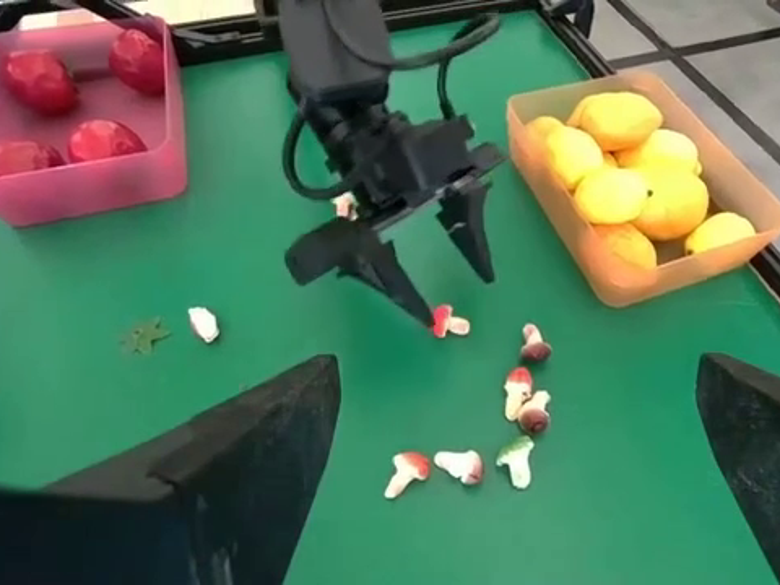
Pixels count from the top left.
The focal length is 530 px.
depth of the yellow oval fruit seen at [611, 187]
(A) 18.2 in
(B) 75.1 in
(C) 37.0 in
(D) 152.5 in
(A)
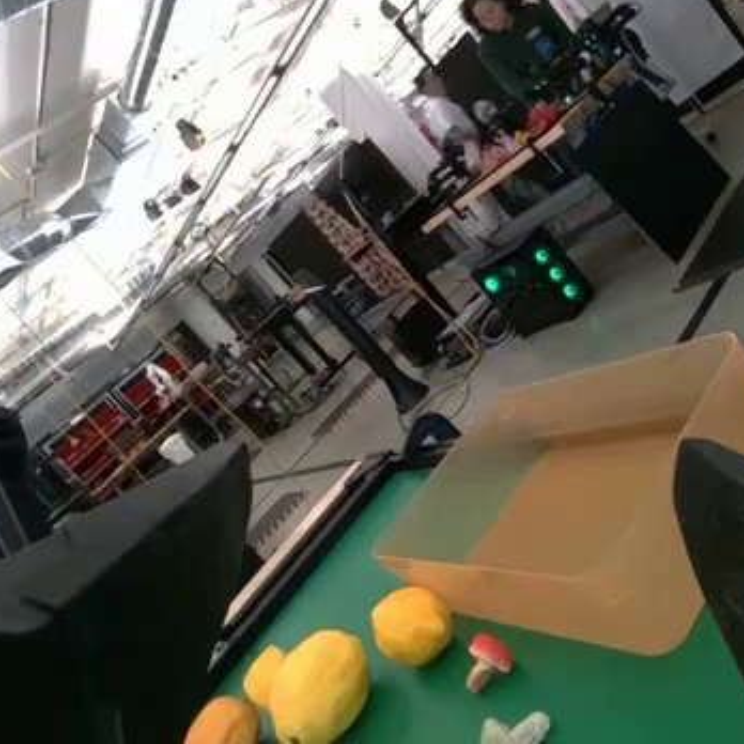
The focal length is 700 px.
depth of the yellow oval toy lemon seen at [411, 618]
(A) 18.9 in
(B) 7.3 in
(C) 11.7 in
(A)
